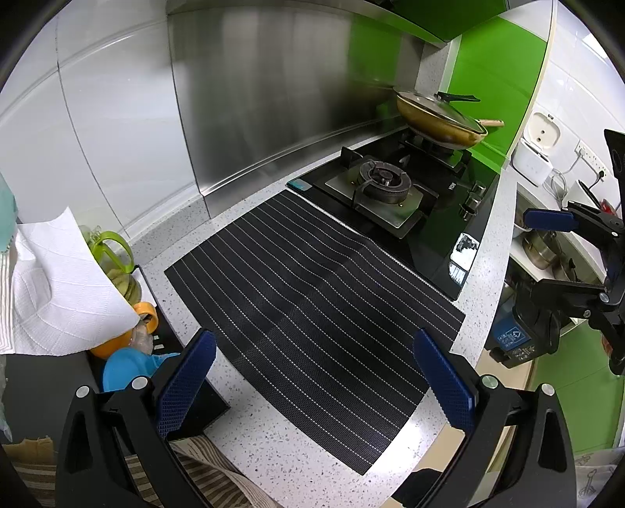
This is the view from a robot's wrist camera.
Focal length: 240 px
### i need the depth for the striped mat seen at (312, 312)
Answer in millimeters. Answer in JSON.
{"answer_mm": 342}

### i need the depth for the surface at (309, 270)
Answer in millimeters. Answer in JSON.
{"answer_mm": 384}

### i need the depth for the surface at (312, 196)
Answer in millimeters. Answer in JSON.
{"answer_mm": 485}

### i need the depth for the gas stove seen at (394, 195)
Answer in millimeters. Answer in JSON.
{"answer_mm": 463}

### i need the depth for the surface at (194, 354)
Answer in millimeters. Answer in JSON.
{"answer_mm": 83}

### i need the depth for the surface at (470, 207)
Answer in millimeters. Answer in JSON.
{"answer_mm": 503}

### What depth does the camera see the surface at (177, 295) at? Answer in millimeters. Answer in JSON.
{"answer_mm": 339}

